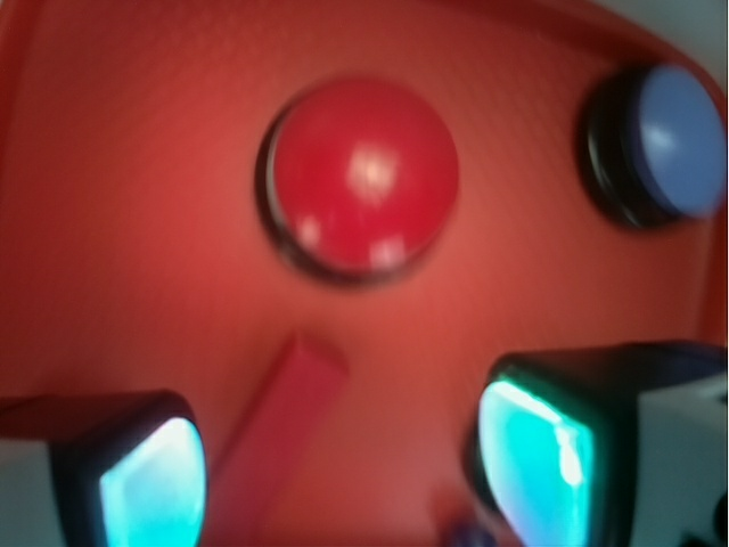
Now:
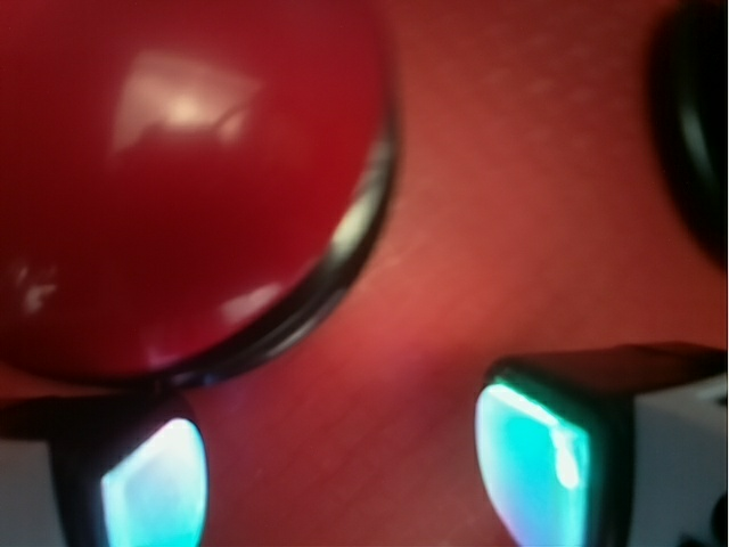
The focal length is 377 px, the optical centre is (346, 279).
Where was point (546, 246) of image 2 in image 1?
[517, 203]
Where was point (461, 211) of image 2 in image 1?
[479, 182]
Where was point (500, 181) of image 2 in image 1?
[498, 171]
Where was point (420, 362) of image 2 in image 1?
[455, 248]
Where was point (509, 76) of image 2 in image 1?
[508, 122]
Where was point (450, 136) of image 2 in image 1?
[478, 148]
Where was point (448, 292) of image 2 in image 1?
[470, 218]
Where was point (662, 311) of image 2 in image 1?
[575, 242]
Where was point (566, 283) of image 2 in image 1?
[525, 221]
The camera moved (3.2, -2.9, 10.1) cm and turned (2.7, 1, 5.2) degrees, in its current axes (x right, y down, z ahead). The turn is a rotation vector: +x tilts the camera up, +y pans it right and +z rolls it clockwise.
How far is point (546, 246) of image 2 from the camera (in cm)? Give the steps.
Same point in image 1: (517, 203)
Lens distortion: small
With the camera's turn undone = (517, 203) rotated by (-2.7, -1, -5.2) degrees = (501, 207)
Parallax in x = 501 - 546 = -45 px
Pixels from centre = 501 - 346 = 155 px
Depth = (focal length · move right - pixels from centre · move ahead) / parallax = (377 · 3.2 - 155 · 10.1) / (-45) = (1206.4 - 1565.5) / (-45) = -359.1 / (-45) = 8.0 cm
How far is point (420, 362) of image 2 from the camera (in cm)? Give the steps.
Same point in image 1: (455, 248)
Lens distortion: small
With the camera's turn undone = (455, 248) rotated by (-2.7, -1, -5.2) degrees = (445, 257)
Parallax in y = 257 - 362 = -105 px
Pixels from centre = 257 - 279 = -22 px
Depth = (focal length · move down - pixels from centre · move ahead) / parallax = (377 · (-2.9) - (-22) · 10.1) / (-105) = (-1093.3 - (-222.2)) / (-105) = -871.1 / (-105) = 8.3 cm
